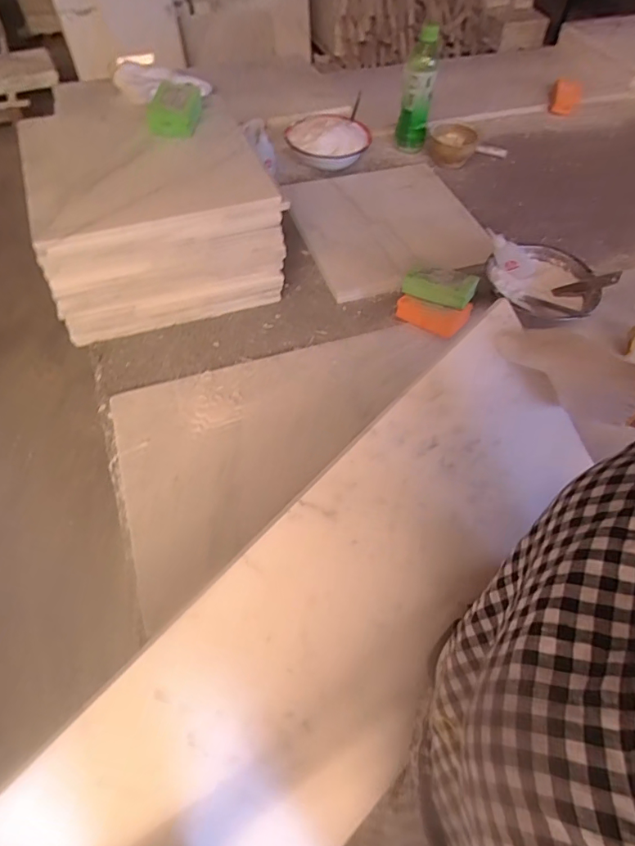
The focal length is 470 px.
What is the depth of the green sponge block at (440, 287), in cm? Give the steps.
Edge pixels: (403, 279), (475, 293)
Real size ≈ 10.7 cm
Size in pixels = √((475 − 403)² + (293 − 279)²) = 73 px
Distance = focal length × real size ÷ size in pixels = 470 × 10.7 ÷ 73 = 68.9 cm
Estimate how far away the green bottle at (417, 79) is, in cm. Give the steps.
Edge pixels: (429, 22), (408, 152)
Real size ≈ 25.3 cm
Size in pixels = √((429 − 408)² + (152 − 22)²) = 132 px
Distance = focal length × real size ÷ size in pixels = 470 × 25.3 ÷ 132 = 90.1 cm
